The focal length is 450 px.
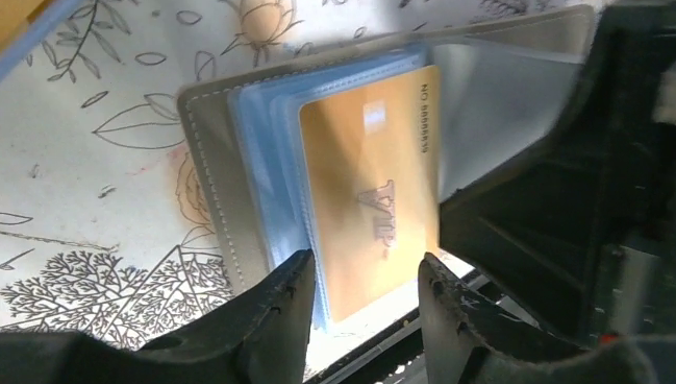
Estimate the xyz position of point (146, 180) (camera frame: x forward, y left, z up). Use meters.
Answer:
(0.143, 0.059, 0.004)

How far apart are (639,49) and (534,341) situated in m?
0.063

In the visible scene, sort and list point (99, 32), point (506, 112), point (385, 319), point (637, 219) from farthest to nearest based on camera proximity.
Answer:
point (385, 319) > point (506, 112) > point (99, 32) > point (637, 219)

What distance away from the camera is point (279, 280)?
11.3 centimetres

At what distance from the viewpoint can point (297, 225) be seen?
15.5cm

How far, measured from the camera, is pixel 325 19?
5.64 inches

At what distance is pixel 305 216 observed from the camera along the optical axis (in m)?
0.152

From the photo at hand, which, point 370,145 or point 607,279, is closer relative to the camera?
point 607,279

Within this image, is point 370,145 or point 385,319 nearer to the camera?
point 370,145

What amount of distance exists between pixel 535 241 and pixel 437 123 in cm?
5.3

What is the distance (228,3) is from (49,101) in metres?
0.055

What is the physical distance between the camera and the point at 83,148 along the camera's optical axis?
0.436 feet

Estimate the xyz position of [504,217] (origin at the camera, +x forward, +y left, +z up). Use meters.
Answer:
(0.151, -0.058, -0.009)

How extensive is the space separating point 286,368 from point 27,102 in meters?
0.097

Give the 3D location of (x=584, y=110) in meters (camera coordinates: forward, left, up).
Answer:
(0.104, -0.060, 0.020)

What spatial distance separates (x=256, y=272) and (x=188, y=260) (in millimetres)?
26

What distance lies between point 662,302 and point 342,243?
0.320 feet

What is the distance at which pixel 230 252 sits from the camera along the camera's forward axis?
0.166m

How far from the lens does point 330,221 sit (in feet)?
0.506

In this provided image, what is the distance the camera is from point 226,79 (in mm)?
139

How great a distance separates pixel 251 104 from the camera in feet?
0.450

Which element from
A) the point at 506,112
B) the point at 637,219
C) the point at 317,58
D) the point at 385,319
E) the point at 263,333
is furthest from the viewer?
the point at 385,319

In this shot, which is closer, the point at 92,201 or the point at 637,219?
the point at 637,219
